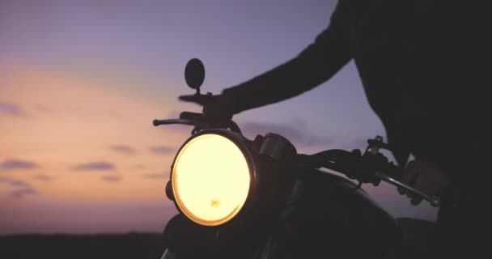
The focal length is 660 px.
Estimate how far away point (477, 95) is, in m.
1.367
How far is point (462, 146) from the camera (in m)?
1.344
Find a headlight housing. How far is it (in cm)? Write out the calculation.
Position in the image: (213, 176)
Endpoints: (199, 223), (226, 130)
Apparent size = √((226 - 199)² + (223 - 130)²) = 97 px
Actual size ≈ 18.5 cm
Depth = focal length × actual size / apparent size = 660 × 18.5 / 97 = 125.9 cm
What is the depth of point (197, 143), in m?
1.281
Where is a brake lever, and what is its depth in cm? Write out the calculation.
Position in the image: (409, 188)
Endpoints: (375, 173), (440, 203)
Apparent size = √((440 - 375)² + (203 - 173)²) = 72 px
Actual size ≈ 13.1 cm
Depth = focal length × actual size / apparent size = 660 × 13.1 / 72 = 120.1 cm
